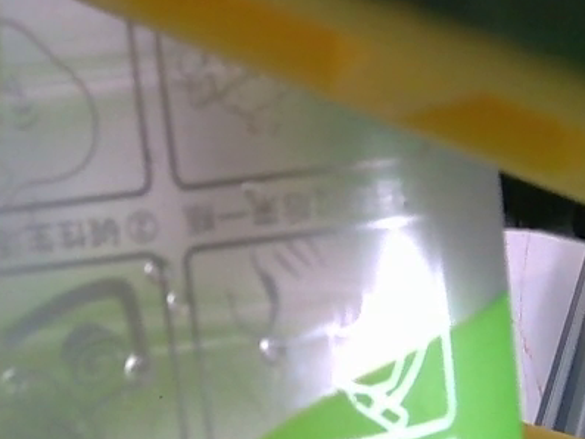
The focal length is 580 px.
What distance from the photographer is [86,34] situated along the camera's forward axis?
5.1cm

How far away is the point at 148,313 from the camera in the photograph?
53mm

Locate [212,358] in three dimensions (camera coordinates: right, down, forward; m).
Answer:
(-0.007, 0.013, 0.054)

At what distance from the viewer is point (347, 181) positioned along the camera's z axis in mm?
55

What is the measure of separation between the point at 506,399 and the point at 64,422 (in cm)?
4.2

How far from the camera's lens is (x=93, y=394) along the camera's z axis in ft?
0.174

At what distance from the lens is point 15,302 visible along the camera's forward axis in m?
0.052

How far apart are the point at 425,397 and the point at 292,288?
15mm

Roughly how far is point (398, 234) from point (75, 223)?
0.099 ft

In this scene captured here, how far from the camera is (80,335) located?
52 mm

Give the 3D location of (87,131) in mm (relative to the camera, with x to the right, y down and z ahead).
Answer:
(-19, -8, 52)

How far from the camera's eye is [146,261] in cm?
5.3

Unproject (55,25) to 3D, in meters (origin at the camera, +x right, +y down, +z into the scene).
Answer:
(-0.022, -0.018, 0.050)

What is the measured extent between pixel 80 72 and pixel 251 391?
3.3cm

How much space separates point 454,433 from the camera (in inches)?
2.03

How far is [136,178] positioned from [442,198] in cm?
2.9

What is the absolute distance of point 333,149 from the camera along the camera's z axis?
0.177 ft
